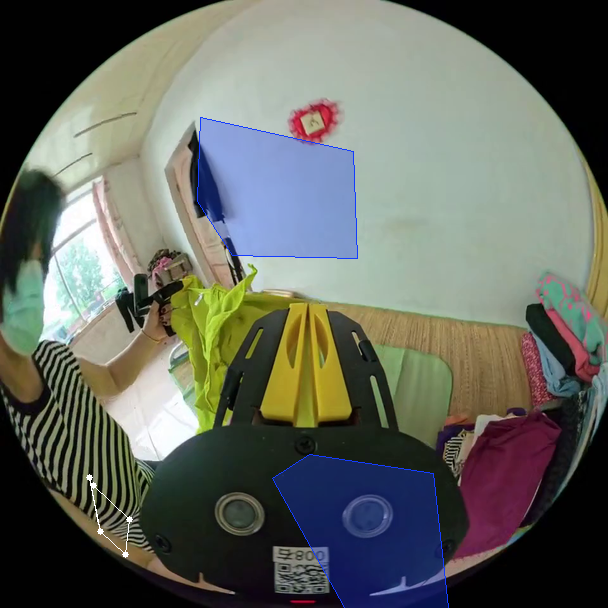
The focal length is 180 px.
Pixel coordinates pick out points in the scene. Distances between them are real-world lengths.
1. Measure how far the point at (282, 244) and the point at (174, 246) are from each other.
3.03 meters.
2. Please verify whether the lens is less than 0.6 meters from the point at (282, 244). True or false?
False.
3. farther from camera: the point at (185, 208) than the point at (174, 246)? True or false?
False.
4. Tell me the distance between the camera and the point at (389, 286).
0.98 meters.
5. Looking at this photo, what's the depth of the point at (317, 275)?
1.27 meters.
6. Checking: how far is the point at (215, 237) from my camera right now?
2.06 meters.
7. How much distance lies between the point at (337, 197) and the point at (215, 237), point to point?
1.82 meters.
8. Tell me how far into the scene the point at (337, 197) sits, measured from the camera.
0.88 meters.
